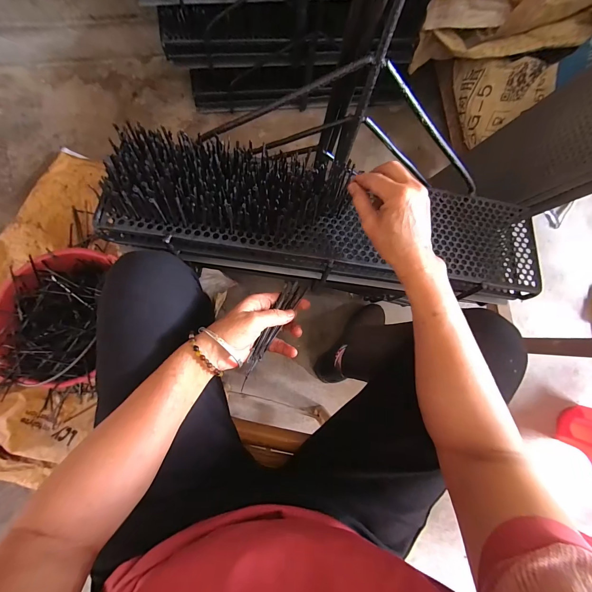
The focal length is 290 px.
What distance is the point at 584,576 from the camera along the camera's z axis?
183 mm

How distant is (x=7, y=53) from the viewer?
81.5 cm

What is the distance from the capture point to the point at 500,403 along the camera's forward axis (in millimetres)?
303

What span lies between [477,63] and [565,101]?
0.445 metres

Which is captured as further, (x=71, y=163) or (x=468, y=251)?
(x=71, y=163)

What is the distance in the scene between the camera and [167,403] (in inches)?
11.80

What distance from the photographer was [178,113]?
0.829 meters

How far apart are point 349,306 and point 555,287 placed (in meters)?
0.679

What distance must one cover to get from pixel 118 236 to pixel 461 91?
93.8 centimetres

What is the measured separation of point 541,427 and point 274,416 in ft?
2.563

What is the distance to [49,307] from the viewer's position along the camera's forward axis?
22.48 inches

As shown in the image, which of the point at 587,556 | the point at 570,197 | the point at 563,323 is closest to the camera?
the point at 587,556

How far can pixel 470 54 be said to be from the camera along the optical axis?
28.51 inches

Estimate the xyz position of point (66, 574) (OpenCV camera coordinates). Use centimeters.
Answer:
(-18.1, 21.9, 22.9)

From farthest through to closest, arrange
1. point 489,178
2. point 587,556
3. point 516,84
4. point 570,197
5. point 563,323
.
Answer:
point 563,323
point 516,84
point 489,178
point 570,197
point 587,556

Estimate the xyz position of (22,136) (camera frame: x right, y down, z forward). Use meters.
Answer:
(-0.761, -0.445, 0.807)

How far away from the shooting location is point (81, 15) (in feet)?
2.384

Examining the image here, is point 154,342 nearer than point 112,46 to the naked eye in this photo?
Yes

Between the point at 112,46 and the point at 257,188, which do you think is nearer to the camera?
the point at 257,188

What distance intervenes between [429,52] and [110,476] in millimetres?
1227

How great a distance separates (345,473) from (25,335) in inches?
25.00

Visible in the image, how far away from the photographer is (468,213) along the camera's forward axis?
441 millimetres

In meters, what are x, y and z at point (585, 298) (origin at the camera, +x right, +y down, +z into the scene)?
(0.907, 0.008, 0.910)
